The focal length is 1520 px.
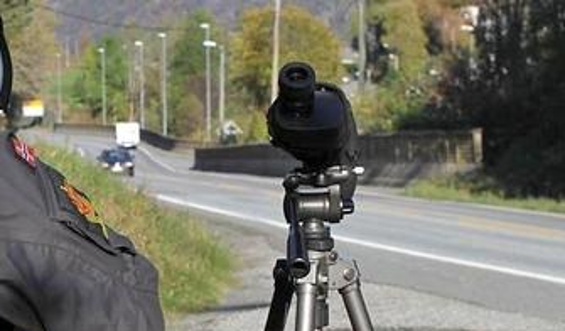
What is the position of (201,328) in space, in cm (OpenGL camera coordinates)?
(-53, -107, -996)

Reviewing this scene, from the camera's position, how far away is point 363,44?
50903mm

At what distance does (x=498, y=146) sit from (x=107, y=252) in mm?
40498

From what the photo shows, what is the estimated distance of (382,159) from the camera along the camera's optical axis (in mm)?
46074

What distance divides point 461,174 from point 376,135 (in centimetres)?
656

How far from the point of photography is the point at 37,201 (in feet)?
7.04

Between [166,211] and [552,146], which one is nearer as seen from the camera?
[166,211]

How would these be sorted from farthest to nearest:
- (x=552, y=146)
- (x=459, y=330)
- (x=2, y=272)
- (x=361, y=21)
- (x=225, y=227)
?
(x=361, y=21)
(x=552, y=146)
(x=225, y=227)
(x=459, y=330)
(x=2, y=272)

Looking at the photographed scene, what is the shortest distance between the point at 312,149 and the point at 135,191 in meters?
12.9

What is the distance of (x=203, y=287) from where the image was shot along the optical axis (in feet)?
38.8

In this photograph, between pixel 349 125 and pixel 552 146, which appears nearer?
pixel 349 125

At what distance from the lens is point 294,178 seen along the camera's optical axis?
3783 mm

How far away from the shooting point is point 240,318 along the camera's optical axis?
10386 mm

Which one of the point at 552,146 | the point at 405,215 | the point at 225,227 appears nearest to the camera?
the point at 225,227

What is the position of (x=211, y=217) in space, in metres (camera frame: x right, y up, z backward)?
(-1.01, -0.74, -21.79)

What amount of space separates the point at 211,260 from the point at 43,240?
11.2m

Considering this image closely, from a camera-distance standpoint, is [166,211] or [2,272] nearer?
[2,272]

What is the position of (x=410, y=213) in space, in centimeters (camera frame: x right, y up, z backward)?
(202, -76, -2430)

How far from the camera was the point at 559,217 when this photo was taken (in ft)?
85.9

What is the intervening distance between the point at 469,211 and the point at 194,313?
16.2 m

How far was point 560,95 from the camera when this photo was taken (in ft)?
125

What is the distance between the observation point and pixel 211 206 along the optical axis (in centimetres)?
2487

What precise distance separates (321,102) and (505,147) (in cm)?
3870
